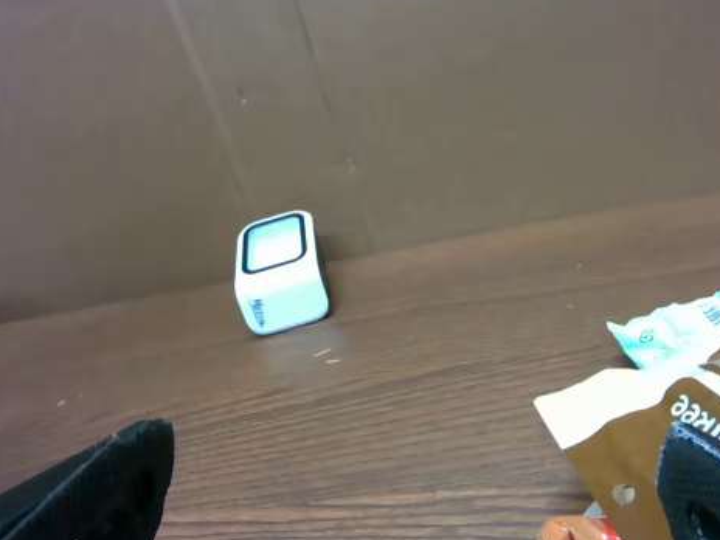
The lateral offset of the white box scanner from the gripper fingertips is 0.139 m to the left.
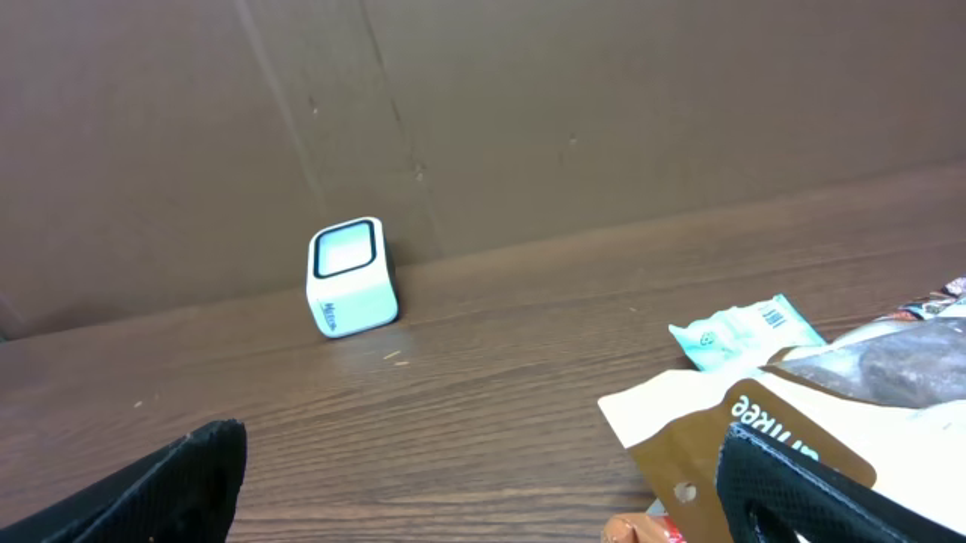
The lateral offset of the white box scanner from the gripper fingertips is 0.139 m to the left.
